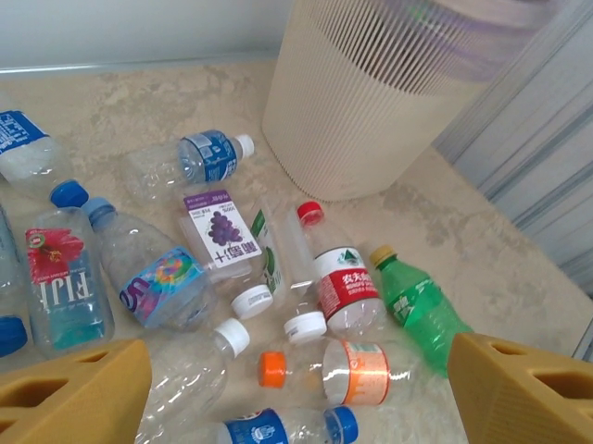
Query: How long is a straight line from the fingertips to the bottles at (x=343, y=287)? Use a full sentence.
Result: The separation between the fingertips and the bottles at (x=343, y=287) measures 0.278 m.
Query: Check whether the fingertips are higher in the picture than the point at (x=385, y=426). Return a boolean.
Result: True.
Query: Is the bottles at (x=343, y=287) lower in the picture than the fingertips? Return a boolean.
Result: False.
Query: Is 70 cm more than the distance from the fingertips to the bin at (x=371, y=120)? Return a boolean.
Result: true
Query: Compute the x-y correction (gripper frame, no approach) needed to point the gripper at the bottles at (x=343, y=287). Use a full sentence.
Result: The alignment correction needed for the bottles at (x=343, y=287) in the tool frame is 0.048 m right and 0.149 m down.
